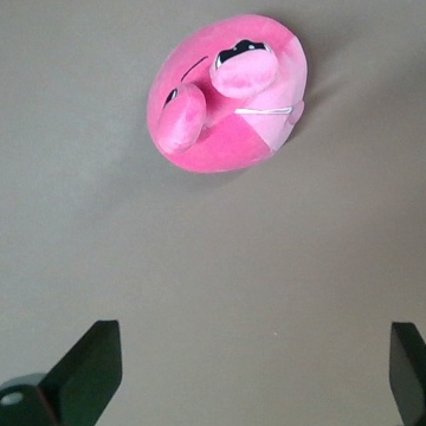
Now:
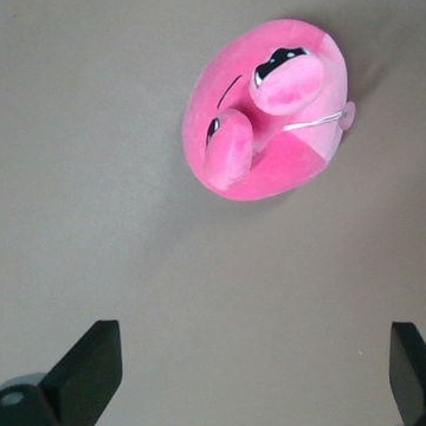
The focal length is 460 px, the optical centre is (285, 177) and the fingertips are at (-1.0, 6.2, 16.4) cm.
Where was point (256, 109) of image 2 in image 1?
[212, 88]
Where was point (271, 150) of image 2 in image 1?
[221, 129]
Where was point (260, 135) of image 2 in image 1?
[213, 112]
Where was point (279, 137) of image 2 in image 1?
[230, 118]
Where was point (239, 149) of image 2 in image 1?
[189, 119]
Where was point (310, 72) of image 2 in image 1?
[263, 65]
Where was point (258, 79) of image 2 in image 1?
[219, 62]
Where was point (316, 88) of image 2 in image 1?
[266, 80]
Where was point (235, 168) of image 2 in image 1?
[182, 134]
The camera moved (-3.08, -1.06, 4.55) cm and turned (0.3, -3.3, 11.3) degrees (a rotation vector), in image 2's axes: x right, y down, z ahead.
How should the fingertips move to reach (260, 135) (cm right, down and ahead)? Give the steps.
Same point in image 1: (213, 112)
Lens distortion: small
With the camera's turn undone = (213, 112) rotated by (-0.3, 3.3, -11.3) degrees = (229, 128)
Disparity in x = 229 - 260 = -31 px
Pixels from centre = 229 - 285 = -56 px
Depth = (focal length × move right - pixels from centre × move ahead) / disparity = (460 × (-3.08) - (-56) × 4.55) / (-31) = (-1416.8 - (-254.8)) / (-31) = -1162 / (-31) = 37.5 cm
Right of the camera = (x - centre x) × depth / focal length = (260 - 285) × 37.5 / 460 = -2.0 cm
Down from the camera = (y - centre y) × depth / focal length = (135 - 177) × 37.5 / 460 = -3.4 cm
From the fingertips = (right, down, depth) - fingertips = (-2.0, -3.4, 37.5) - (-1.0, 6.2, 16.4) = (-1.0, -9.6, 21.1) cm
If I closed now, would that point be between the fingertips? no
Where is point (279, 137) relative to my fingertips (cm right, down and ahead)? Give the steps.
Same point in image 1: (230, 118)
Lens distortion: small
With the camera's turn undone = (230, 118) rotated by (-0.3, 3.3, -11.3) degrees = (246, 130)
Disparity in x = 246 - 279 = -33 px
Pixels from centre = 246 - 285 = -39 px
Depth = (focal length × move right - pixels from centre × move ahead) / disparity = (460 × (-3.08) - (-39) × 4.55) / (-33) = (-1416.8 - (-177.45)) / (-33) = -1239.35 / (-33) = 37.6 cm
Right of the camera = (x - centre x) × depth / focal length = (279 - 285) × 37.6 / 460 = -0.5 cm
Down from the camera = (y - centre y) × depth / focal length = (137 - 177) × 37.6 / 460 = -3.3 cm
From the fingertips = (right, down, depth) - fingertips = (-0.5, -3.3, 37.6) - (-1.0, 6.2, 16.4) = (0.5, -9.5, 21.2) cm
If I closed now, would that point be between the fingertips? no
